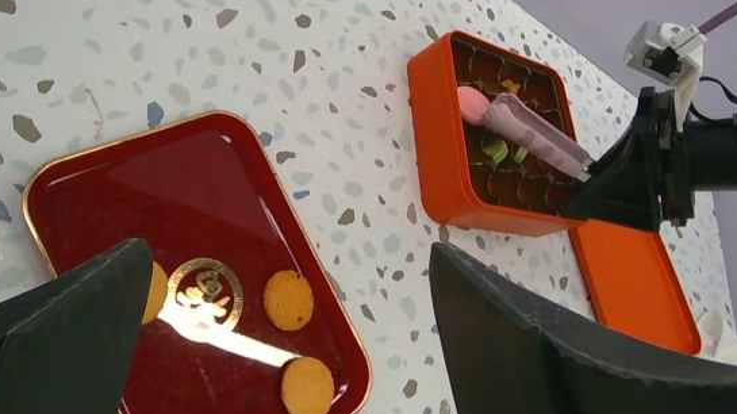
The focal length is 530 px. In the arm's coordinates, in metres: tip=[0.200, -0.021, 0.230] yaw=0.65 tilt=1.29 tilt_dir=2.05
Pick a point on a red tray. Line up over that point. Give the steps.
Red tray: at (191, 186)
Where the gripper would land: (121, 328)
Offset right in the picture ≈ 0.035 m
Offset up in the picture ≈ 0.101 m
Picture right, in the arm's axes = (cos(yaw), sin(yaw)) = (cos(0.65), sin(0.65)) = (0.796, 0.605)
Picture up, in the arm's axes = (-sin(yaw), cos(yaw)) = (-0.605, 0.796)
Move = offset right · picture right + offset up · picture up = 0.035 · (0.796, 0.605) + 0.101 · (-0.605, 0.796) = (-0.033, 0.102) m
Goal = tip + move = (0.200, -0.021) + (-0.033, 0.102) = (0.167, 0.081) m
Distance to move = √((-0.033)² + 0.102²) = 0.107 m
Lined up before moving (within 0.02 m)? 0.107 ≥ 0.02, so no
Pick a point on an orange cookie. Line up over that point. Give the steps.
Orange cookie: at (287, 291)
Where the gripper would land: (121, 328)
Offset right in the picture ≈ 0.112 m
Offset up in the picture ≈ 0.032 m
Picture right, in the arm's axes = (cos(yaw), sin(yaw)) = (cos(0.65), sin(0.65)) = (0.796, 0.605)
Picture up, in the arm's axes = (-sin(yaw), cos(yaw)) = (-0.605, 0.796)
Move = offset right · picture right + offset up · picture up = 0.112 · (0.796, 0.605) + 0.032 · (-0.605, 0.796) = (0.070, 0.093) m
Goal = tip + move = (0.200, -0.021) + (0.070, 0.093) = (0.270, 0.072) m
Distance to move = √(0.070² + 0.093²) = 0.116 m
Lined up before moving (within 0.02 m)? 0.116 ≥ 0.02, so no
